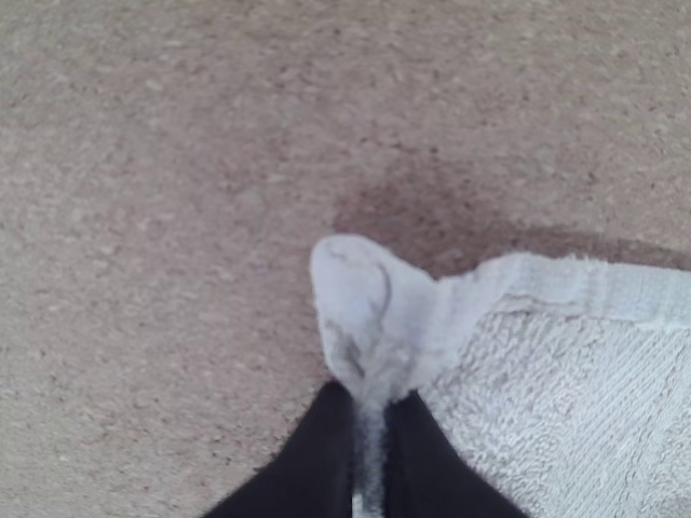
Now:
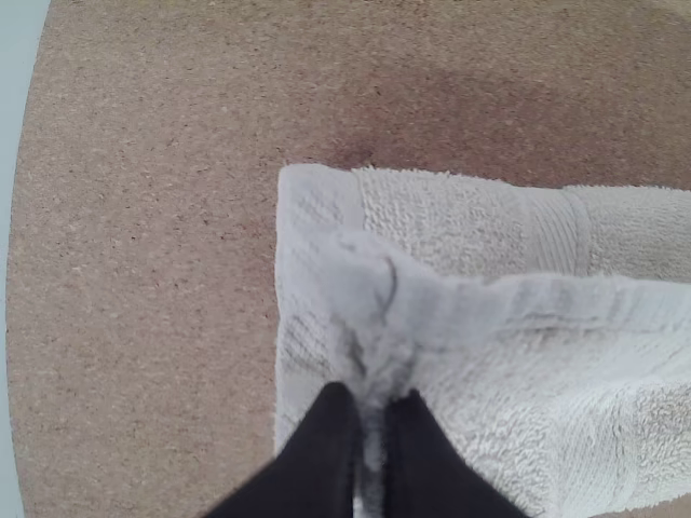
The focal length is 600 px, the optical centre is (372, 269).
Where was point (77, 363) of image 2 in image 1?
out of view
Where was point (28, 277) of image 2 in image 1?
out of view
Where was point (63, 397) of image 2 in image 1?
out of view
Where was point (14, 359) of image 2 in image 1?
out of view
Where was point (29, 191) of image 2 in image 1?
out of view
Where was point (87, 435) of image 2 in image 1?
out of view
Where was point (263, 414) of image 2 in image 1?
out of view
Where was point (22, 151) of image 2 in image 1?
out of view
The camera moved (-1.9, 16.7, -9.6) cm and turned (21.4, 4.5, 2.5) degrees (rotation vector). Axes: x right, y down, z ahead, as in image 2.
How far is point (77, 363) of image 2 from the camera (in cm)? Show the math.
Same point in image 1: out of view, so can't triangulate
Depth by eye: about 17.0 cm
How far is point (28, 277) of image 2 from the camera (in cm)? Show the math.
Same point in image 1: out of view, so can't triangulate
Depth by eye: about 16.7 cm
